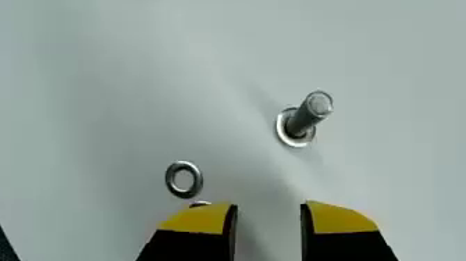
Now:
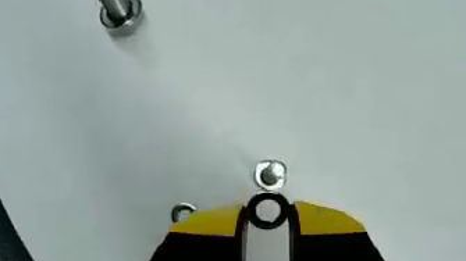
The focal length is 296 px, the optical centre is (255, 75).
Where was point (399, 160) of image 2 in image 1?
[443, 121]
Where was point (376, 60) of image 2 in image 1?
[414, 5]
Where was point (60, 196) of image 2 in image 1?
[34, 151]
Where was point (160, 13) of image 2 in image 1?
out of view
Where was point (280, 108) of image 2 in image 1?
[307, 48]
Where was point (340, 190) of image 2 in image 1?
[377, 153]
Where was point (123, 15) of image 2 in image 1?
out of view
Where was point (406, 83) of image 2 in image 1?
[448, 35]
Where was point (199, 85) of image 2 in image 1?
[209, 17]
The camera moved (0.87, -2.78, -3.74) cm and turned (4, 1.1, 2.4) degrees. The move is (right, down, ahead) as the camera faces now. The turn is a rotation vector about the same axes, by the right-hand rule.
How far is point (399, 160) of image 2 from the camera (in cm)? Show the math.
In image 1: (443, 121)
Lens distortion: too large to triangulate
Depth by eye ≈ 19.0 cm
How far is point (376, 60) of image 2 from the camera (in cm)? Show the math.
In image 1: (414, 5)
Lens distortion: too large to triangulate
Depth by eye ≈ 22.1 cm
